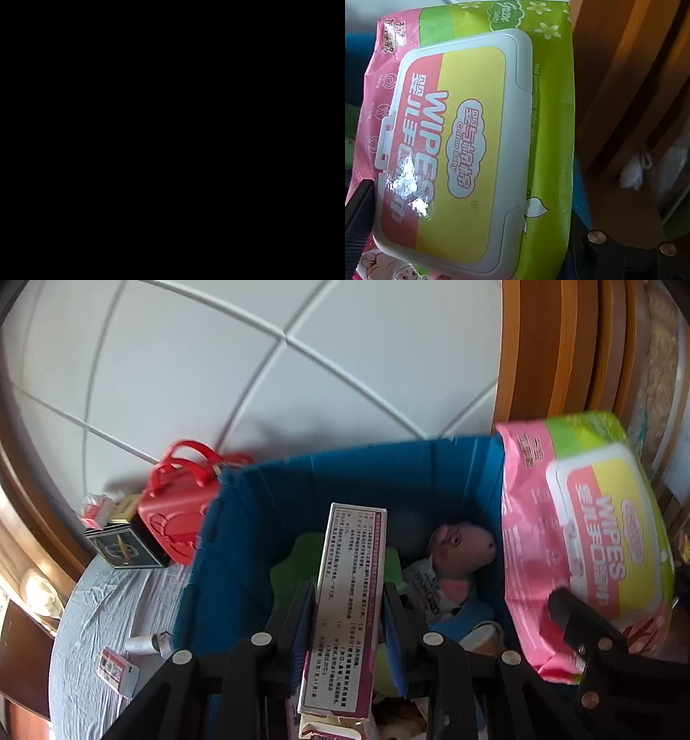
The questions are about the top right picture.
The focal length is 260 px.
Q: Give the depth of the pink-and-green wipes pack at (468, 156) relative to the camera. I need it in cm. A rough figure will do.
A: 9cm
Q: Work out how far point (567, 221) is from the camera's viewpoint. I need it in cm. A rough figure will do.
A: 8cm
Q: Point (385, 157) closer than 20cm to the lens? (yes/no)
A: yes
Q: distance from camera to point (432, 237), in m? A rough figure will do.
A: 0.09m
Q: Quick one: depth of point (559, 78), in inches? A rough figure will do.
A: 4in
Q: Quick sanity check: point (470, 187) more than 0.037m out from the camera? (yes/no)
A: yes
